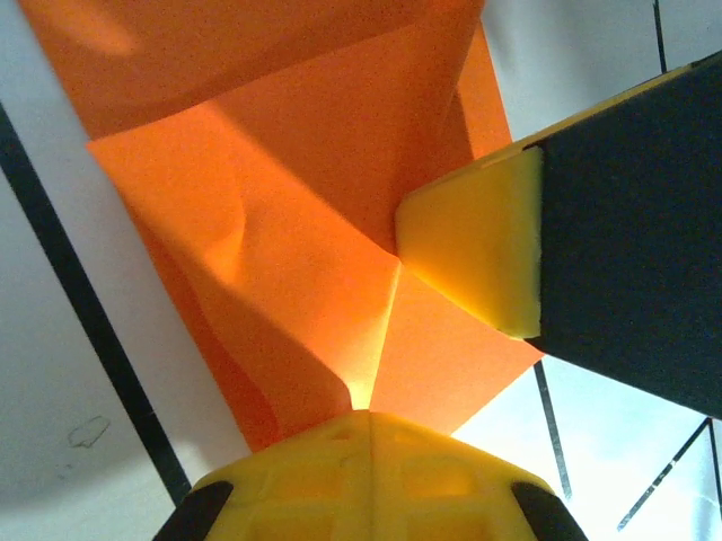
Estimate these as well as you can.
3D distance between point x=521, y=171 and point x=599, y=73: 0.102 m.
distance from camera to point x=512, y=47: 0.123 m.
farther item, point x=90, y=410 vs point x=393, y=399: Point x=393, y=399.
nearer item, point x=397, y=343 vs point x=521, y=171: Point x=521, y=171.
